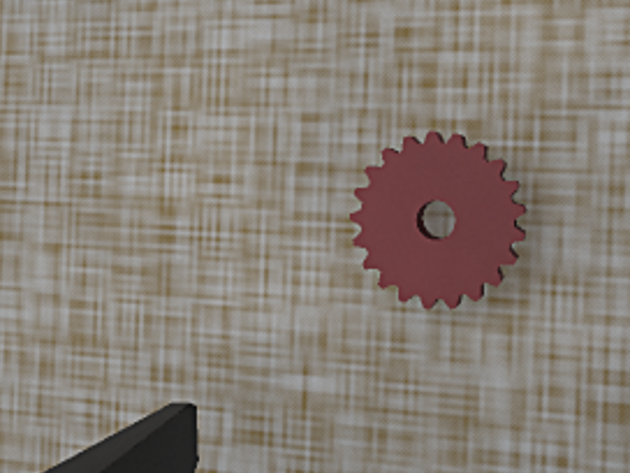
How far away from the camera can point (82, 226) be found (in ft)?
0.685

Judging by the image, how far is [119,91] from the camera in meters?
0.200

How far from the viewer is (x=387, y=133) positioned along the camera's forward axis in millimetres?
169

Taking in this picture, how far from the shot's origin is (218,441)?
19.7cm

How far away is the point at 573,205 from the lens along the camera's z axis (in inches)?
5.93

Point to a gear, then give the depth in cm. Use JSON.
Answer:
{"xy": [415, 244], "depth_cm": 16.0}

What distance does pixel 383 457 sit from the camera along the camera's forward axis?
0.177 m
